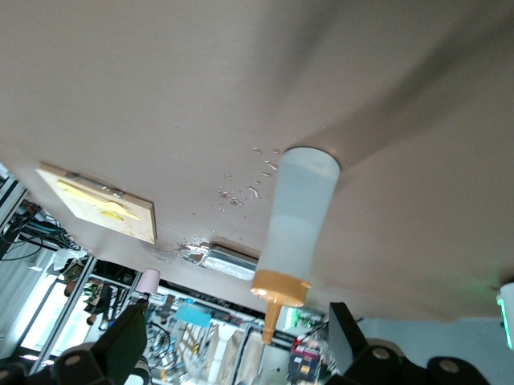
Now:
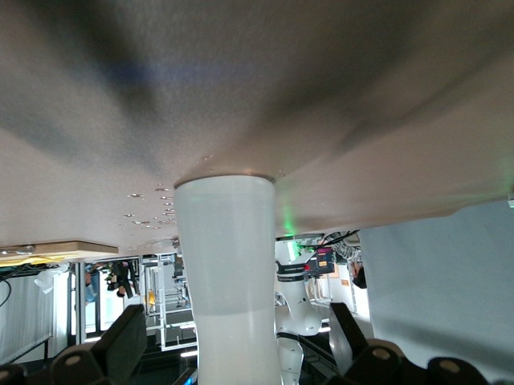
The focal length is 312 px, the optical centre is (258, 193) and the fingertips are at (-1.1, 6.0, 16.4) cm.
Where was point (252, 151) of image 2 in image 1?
[347, 131]
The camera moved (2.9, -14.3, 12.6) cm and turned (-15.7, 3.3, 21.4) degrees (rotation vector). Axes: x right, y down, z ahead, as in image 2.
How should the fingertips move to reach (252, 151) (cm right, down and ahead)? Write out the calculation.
Match in image 1: (347, 131)
Lens distortion: small
With the camera's turn undone = (347, 131) rotated by (15.7, -3.3, -21.4) degrees = (289, 9)
Parallax in y = 9 - 151 = -142 px
Pixels from centre = 9 - 193 = -184 px
Depth = (focal length * move down - pixels from centre * move ahead) / parallax = (312 * (-14.3) - (-184) * 12.6) / (-142) = (-4461.6 - (-2318.4)) / (-142) = -2143.2 / (-142) = 15.1 cm
Right of the camera = (x - centre x) * depth / focal length = (252 - 258) * 15.1 / 312 = -0.3 cm
Down from the camera = (y - centre y) * depth / focal length = (151 - 193) * 15.1 / 312 = -2.0 cm
Offset = (right, down, depth) - fingertips = (-0.3, -2.0, 15.1) - (-1.1, 6.0, 16.4) = (0.8, -8.0, -1.3) cm
If I closed now, would that point be between the fingertips? no
